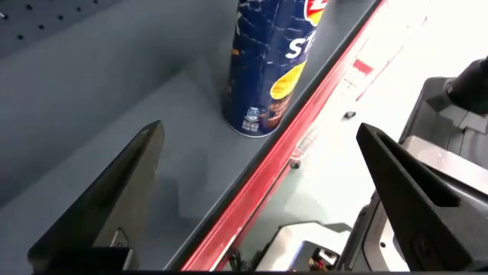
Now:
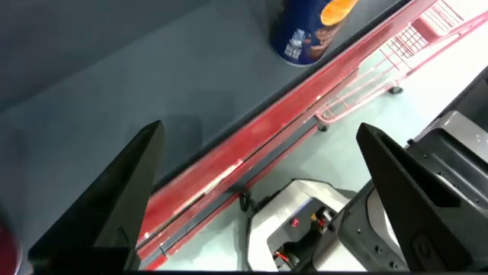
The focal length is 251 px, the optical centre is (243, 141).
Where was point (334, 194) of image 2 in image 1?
[325, 232]
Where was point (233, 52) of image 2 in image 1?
[190, 138]
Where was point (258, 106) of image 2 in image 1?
[229, 191]
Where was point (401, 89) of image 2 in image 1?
[354, 113]
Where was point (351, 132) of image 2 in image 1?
[322, 163]
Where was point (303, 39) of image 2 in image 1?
[258, 114]
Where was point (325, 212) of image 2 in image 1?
[321, 253]
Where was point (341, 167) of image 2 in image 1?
[323, 200]
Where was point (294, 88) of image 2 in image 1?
[261, 161]
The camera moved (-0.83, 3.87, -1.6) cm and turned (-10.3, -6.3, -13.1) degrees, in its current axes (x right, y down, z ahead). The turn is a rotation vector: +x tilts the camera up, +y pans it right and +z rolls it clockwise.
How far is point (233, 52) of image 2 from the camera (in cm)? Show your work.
Same point in image 1: (190, 138)
Lens distortion: small
With the camera's turn undone = (190, 138) rotated by (10.3, 6.3, 13.1) degrees = (225, 84)
Disparity in y = 84 - 52 = 32 px
Pixels from centre = 84 - 141 = -57 px
Depth = (focal length · move down - pixels from centre · move ahead) / disparity = (251 · 3.87 - (-57) · (-1.6)) / 32 = (971.37 - 91.2) / 32 = 880.17 / 32 = 27.5 cm
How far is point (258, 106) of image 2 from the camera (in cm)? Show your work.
Same point in image 1: (229, 191)
Lens distortion: small
With the camera's turn undone = (229, 191) rotated by (10.3, 6.3, 13.1) degrees = (251, 144)
Disparity in y = 144 - 106 = 38 px
Pixels from centre = 144 - 141 = 3 px
Depth = (focal length · move down - pixels from centre · move ahead) / disparity = (251 · 3.87 - 3 · (-1.6)) / 38 = (971.37 - (-4.8)) / 38 = 976.17 / 38 = 25.7 cm
